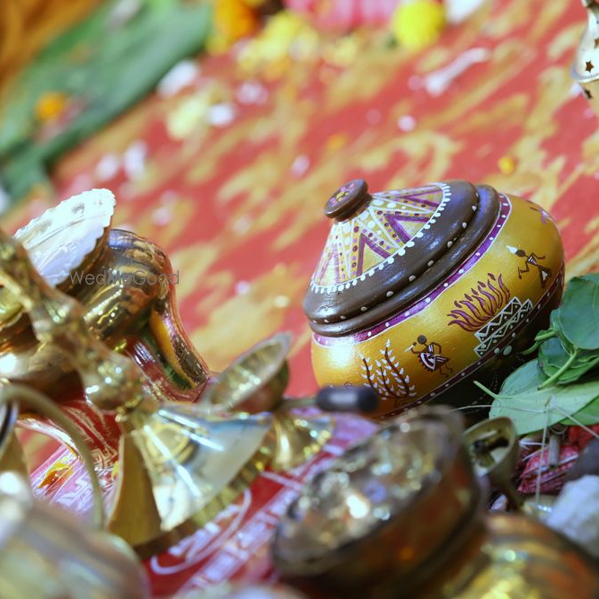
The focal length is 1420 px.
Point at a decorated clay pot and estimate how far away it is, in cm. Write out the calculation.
Pixel: (429, 288)
Edges: (312, 339), (557, 234)
Span in pixels = sqrt((557 - 312)^2 + (339 - 234)^2) = 267 px
Real span: about 14.5 cm
Depth = focal length * real span / span in pixels = 1420 * 14.5 / 267 = 77.1 cm
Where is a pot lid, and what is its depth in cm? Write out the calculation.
Pixel: (391, 248)
Edges: (304, 307), (488, 189)
Span in pixels = sqrt((488 - 304)^2 + (307 - 189)^2) = 219 px
Real span: about 12.0 cm
Depth = focal length * real span / span in pixels = 1420 * 12.0 / 219 = 77.8 cm
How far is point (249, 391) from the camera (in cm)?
64.9
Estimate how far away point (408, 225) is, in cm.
77.6
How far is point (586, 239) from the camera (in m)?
0.948
